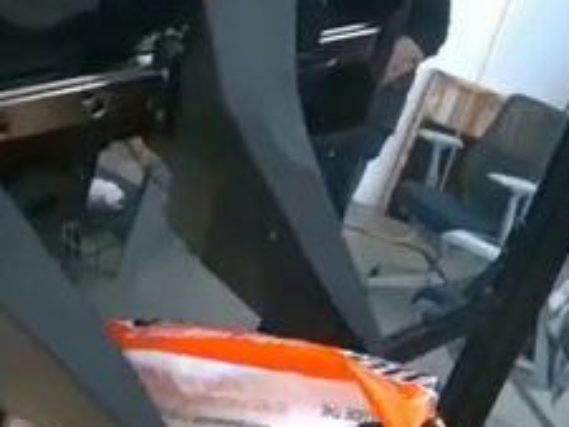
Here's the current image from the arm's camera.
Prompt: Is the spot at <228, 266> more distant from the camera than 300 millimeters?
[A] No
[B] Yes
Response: A

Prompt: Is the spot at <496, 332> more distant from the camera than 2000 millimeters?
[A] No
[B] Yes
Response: A

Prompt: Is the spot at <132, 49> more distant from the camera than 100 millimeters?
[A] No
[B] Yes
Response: B

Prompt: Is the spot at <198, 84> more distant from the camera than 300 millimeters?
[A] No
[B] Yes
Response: A

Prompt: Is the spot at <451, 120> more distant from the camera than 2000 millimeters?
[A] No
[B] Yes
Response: B

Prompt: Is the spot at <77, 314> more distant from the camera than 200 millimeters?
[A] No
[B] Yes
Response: A

